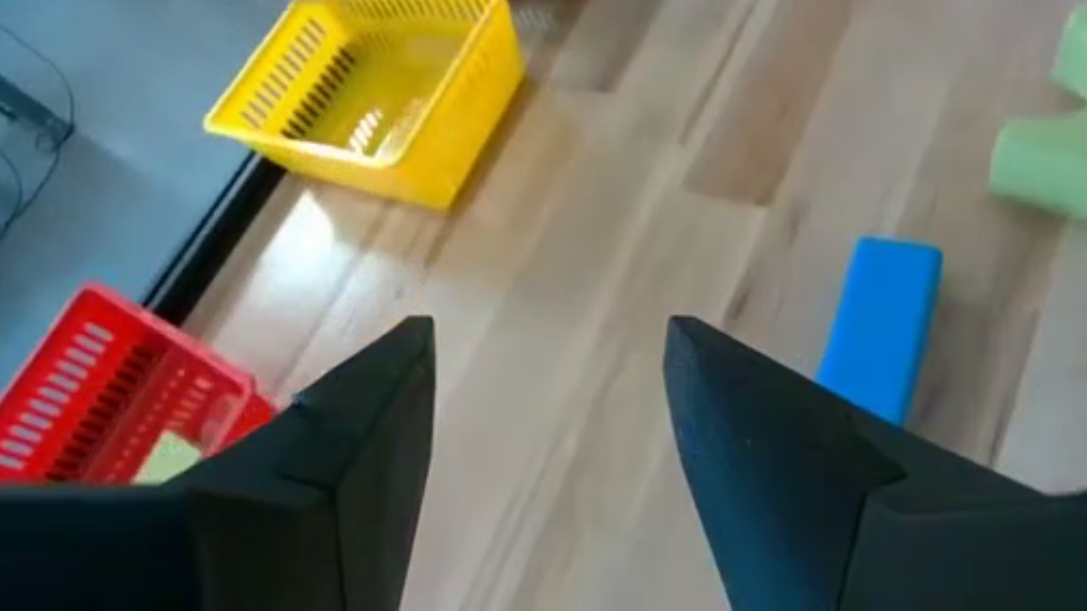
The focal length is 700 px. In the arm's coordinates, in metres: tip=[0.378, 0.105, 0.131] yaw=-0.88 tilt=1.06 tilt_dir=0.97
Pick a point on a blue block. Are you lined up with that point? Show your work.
Blue block: at (871, 363)
Going straight down, the gripper lands at: (739, 546)
Offset right in the image ≈ 0.051 m
Offset up in the image ≈ 0.043 m
Image right, in the arm's axes = (cos(yaw), sin(yaw)) = (cos(-0.88), sin(-0.88)) = (0.637, -0.771)
Image up, in the arm's axes = (-sin(yaw), cos(yaw)) = (0.771, 0.637)
Move = offset right * image right + offset up * image up = 0.051 * (0.637, -0.771) + 0.043 * (0.771, 0.637) = (0.066, -0.012) m
New position = tip + move = (0.378, 0.105) + (0.066, -0.012) = (0.444, 0.093) m
Distance to move = sqrt(0.066^2 + (-0.012)^2) = 0.067 m
Lined up (within 0.02 m)? 0.067 >= 0.02, so no
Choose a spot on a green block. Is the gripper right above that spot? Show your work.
Green block: at (1062, 151)
Going straight down, the gripper lands at: (739, 546)
Offset right in the image ≈ 0.119 m
Offset up in the image ≈ 0.091 m
Image right, in the arm's axes = (cos(yaw), sin(yaw)) = (cos(-0.88), sin(-0.88)) = (0.637, -0.771)
Image up, in the arm's axes = (-sin(yaw), cos(yaw)) = (0.771, 0.637)
Move = offset right * image right + offset up * image up = 0.119 * (0.637, -0.771) + 0.091 * (0.771, 0.637) = (0.146, -0.034) m
New position = tip + move = (0.378, 0.105) + (0.146, -0.034) = (0.524, 0.071) m
Distance to move = sqrt(0.146^2 + (-0.034)^2) = 0.150 m
Lined up (within 0.02 m)? 0.150 >= 0.02, so no
